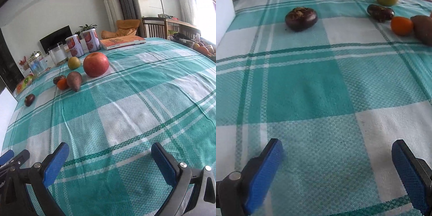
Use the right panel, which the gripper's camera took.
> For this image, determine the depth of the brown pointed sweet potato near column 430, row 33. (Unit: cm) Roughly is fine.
18
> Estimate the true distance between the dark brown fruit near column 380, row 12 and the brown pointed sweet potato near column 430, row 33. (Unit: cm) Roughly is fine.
8
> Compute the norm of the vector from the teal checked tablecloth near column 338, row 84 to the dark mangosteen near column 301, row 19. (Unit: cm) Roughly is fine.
11
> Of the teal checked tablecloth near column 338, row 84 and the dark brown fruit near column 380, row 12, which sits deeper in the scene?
dark brown fruit
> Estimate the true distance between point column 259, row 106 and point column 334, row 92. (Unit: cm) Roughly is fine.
7
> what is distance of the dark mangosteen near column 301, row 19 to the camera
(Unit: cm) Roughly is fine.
20
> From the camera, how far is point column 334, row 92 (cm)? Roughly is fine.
15
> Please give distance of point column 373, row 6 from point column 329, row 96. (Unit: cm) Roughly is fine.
18
